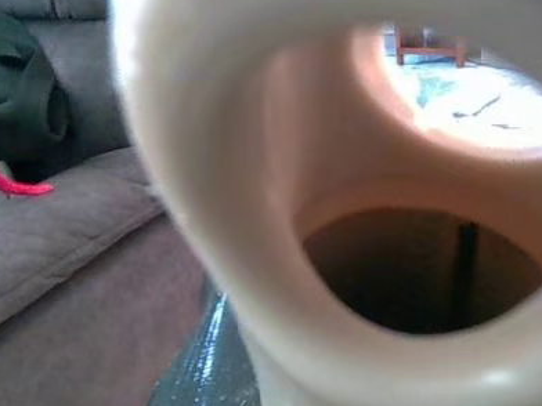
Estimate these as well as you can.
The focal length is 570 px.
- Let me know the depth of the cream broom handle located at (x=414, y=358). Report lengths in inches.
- The depth is 1.8 inches.
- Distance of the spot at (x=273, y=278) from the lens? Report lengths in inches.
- Estimated at 1.9 inches.
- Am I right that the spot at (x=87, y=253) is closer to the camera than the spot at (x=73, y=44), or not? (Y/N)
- Y
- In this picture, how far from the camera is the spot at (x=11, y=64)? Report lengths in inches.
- I'd say 31.3 inches.
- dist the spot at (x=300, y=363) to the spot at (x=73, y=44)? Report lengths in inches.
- Looks like 33.3 inches.
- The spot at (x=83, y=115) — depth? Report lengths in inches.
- That's 31.8 inches.
